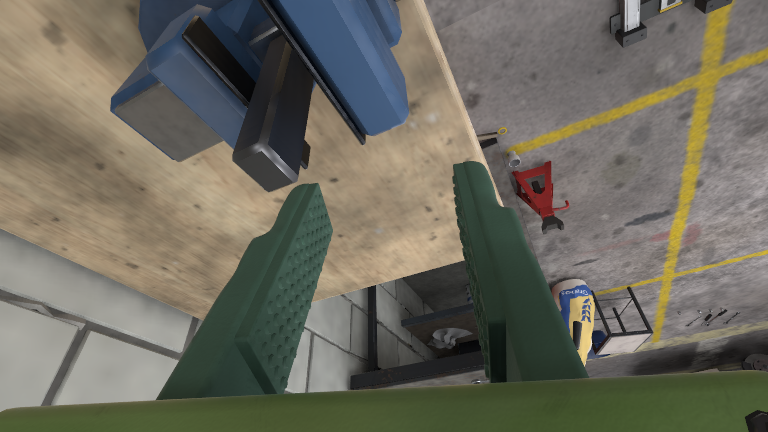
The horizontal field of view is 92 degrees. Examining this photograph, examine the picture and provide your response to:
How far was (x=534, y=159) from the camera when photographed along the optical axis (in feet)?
5.43

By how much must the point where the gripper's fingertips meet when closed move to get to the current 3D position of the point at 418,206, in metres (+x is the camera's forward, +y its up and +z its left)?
(0.376, 0.002, -0.046)

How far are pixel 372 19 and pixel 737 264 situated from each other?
10.586ft

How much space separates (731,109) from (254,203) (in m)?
1.88

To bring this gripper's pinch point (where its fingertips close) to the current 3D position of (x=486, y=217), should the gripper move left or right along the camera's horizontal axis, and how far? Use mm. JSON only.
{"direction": "right", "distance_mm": 24}

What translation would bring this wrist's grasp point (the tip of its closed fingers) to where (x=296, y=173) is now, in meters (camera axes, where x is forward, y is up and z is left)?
(0.046, 0.010, 0.048)

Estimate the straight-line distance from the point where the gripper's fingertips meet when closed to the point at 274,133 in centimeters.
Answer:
7.5

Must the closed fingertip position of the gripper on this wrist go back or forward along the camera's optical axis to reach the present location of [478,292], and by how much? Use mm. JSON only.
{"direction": "back", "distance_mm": 67}

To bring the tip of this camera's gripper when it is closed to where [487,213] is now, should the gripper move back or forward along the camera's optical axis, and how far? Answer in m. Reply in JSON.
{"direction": "back", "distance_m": 0.049}

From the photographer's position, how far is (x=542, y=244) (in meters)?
2.18

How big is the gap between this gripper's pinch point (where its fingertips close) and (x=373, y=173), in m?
0.33

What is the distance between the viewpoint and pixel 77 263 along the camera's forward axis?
60.6 centimetres

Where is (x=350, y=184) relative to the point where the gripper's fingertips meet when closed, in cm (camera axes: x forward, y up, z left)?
(33.8, 2.9, 4.6)

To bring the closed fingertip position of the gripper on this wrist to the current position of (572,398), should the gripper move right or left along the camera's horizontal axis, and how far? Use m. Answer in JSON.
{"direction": "right", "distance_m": 0.019}

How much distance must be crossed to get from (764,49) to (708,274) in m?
1.80

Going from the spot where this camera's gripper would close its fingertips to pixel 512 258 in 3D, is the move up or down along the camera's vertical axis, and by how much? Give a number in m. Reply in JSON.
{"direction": "down", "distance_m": 0.021}

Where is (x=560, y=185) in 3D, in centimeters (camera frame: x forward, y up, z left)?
(179.1, 14.7, -84.8)

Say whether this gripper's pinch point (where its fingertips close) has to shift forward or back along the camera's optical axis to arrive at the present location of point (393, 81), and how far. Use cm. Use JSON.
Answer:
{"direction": "forward", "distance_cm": 8.3}

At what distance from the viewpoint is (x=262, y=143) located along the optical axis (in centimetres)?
17.5

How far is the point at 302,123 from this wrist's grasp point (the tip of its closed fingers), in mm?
95
